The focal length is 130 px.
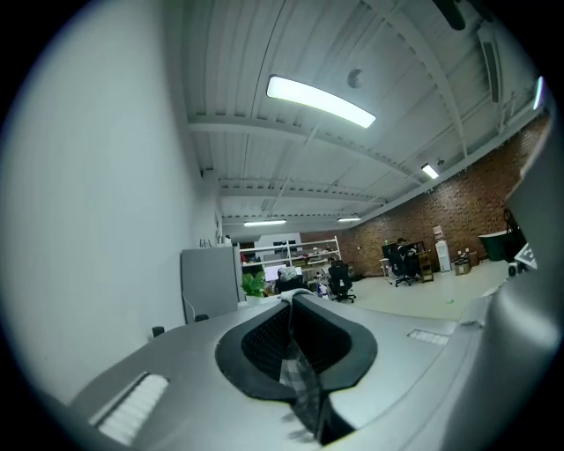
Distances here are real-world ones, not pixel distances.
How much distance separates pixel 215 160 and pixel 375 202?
4767 mm

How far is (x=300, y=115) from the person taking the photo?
136.1 cm

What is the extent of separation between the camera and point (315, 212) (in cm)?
465.0

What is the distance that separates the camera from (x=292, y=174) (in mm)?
2497

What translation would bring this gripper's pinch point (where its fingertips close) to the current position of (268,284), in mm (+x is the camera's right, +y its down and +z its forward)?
(-401, 1381, 2993)

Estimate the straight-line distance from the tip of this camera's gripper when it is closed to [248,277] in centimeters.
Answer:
71.0

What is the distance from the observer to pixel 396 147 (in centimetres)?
187.9

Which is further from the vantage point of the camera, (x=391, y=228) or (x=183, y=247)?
(x=391, y=228)

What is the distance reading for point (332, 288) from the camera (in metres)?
3.106

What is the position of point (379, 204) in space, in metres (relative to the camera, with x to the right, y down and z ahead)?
(3.583, -0.801, 4.365)

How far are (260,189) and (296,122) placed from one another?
157.5 centimetres

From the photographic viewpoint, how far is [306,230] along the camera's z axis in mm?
4759

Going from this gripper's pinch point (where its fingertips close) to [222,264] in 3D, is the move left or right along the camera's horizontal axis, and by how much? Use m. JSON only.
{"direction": "left", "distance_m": 0.561}

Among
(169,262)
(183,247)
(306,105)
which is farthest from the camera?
(183,247)

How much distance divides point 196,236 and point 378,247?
18.508ft

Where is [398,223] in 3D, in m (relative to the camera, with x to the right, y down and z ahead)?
(3.959, -0.093, 3.769)

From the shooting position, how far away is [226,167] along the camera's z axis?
2.025 m

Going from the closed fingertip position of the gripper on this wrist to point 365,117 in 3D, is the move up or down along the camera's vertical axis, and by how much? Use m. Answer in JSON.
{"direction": "up", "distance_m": 1.185}

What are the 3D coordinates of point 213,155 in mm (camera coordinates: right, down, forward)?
(-1059, -1061, 1721)

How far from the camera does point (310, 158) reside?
2142mm

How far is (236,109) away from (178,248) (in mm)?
1583

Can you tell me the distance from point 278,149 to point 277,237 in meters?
3.357

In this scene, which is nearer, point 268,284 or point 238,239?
point 268,284

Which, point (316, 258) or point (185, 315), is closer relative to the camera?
point (185, 315)

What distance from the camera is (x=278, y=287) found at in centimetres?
225.2

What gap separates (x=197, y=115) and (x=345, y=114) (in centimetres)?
157.0

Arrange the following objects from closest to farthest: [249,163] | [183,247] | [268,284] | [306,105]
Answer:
[306,105] < [183,247] < [249,163] < [268,284]
